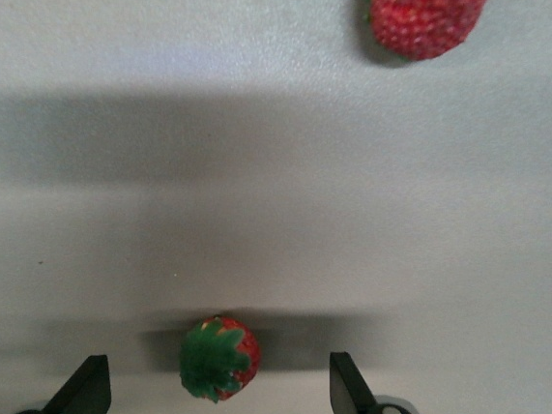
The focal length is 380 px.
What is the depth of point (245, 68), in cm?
12.3
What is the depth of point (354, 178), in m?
0.136
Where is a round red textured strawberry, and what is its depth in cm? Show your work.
Position in the image: (219, 351)
Opposite edges: (185, 386), (249, 331)
Apparent size = √((249 − 185)² + (386 − 331)²) = 84 px
Physical size ≈ 3.2 cm
Distance = focal length × physical size ÷ apparent size = 380 × 3.2 ÷ 84 = 14.5 cm
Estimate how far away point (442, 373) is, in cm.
16.8
